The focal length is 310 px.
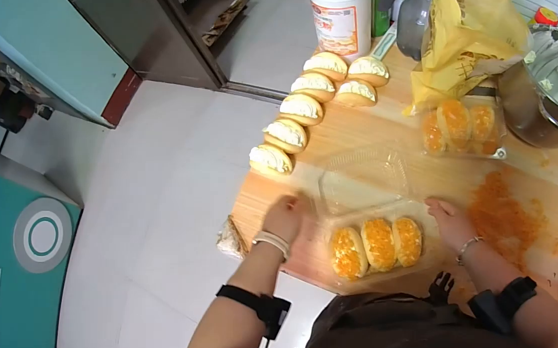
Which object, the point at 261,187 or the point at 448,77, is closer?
the point at 448,77

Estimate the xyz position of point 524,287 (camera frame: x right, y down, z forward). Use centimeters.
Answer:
(30.7, 13.9, 27.9)

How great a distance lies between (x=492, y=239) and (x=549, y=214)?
156 millimetres

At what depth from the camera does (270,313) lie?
1.353 feet

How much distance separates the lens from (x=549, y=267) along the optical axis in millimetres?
418

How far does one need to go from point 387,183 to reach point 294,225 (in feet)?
0.697

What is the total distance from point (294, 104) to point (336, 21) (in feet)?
0.649

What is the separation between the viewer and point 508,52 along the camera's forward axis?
0.364 m

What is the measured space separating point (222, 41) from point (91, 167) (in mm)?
1170

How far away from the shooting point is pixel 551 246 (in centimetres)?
43.2

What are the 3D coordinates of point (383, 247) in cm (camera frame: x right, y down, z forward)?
(17.7, 12.6, 49.4)

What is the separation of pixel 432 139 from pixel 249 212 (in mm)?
392

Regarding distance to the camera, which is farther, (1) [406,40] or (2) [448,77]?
(1) [406,40]

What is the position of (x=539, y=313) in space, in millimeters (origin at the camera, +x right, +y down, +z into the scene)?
(302, 162, 237)

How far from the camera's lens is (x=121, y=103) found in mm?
1882

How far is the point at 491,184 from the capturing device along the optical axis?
1.667 feet

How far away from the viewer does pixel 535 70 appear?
0.491 m

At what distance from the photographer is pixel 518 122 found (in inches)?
18.82

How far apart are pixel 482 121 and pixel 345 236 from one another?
0.341 meters

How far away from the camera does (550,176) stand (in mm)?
475
